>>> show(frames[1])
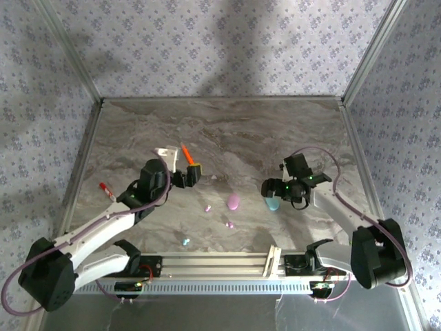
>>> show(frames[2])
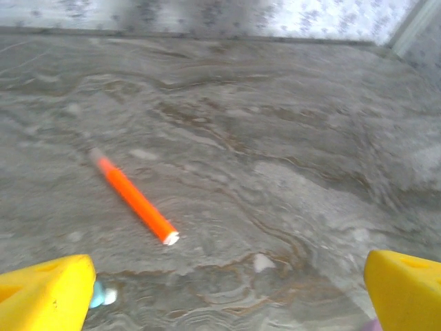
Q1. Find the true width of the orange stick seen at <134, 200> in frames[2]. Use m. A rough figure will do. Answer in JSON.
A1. {"value_m": 0.02}

